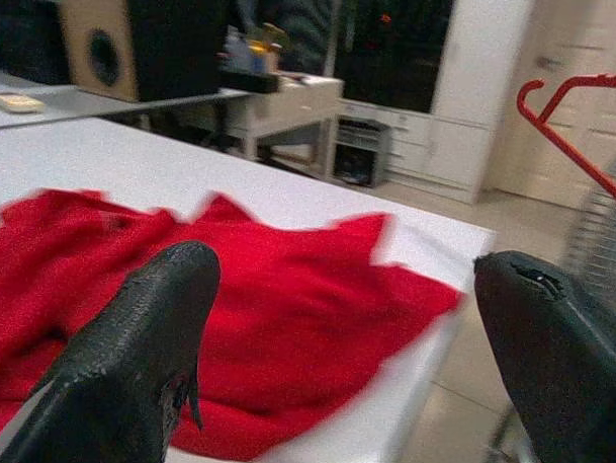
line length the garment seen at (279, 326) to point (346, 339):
43mm.
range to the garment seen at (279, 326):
205mm.
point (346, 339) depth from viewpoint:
227mm.
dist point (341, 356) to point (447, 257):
215mm.
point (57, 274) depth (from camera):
245mm.
